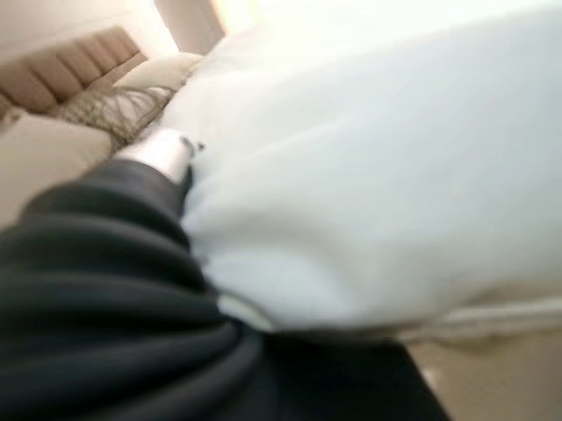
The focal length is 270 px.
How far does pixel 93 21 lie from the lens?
1715 mm

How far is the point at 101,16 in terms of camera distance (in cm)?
180.5

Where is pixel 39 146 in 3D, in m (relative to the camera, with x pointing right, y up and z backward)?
(-0.674, 0.137, -0.854)

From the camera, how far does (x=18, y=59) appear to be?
116.6 cm

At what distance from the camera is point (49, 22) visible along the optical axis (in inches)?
55.36

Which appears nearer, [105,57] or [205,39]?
[105,57]

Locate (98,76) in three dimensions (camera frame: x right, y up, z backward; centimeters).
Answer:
(-89.5, 63.1, -154.3)

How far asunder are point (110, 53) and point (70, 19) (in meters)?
0.229

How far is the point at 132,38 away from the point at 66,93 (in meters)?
0.908

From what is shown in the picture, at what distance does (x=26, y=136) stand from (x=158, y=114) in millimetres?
444

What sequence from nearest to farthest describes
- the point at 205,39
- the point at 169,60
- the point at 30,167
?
the point at 30,167 < the point at 169,60 < the point at 205,39

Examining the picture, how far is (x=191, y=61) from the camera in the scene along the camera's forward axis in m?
1.632

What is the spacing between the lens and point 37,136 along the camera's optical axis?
0.890 meters

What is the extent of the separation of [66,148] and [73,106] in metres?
0.342

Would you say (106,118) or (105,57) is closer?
(106,118)

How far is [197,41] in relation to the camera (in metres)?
2.840

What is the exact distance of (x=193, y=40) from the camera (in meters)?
2.811

